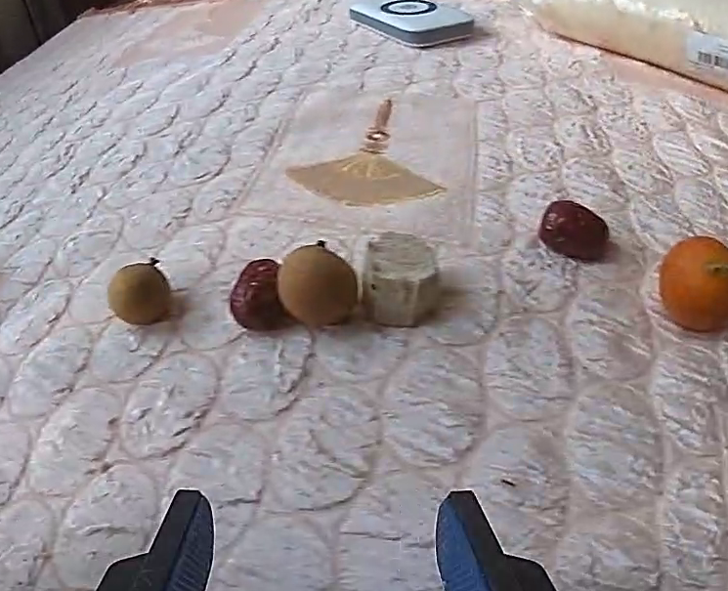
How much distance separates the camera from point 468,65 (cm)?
About 36.7 centimeters.
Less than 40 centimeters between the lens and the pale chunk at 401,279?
Yep.
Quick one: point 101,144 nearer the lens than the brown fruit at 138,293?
Nope.
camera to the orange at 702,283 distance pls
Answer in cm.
About 18.0 centimeters.
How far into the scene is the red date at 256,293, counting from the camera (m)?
About 0.205 meters.
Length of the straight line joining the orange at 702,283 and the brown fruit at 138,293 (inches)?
About 7.8 inches.
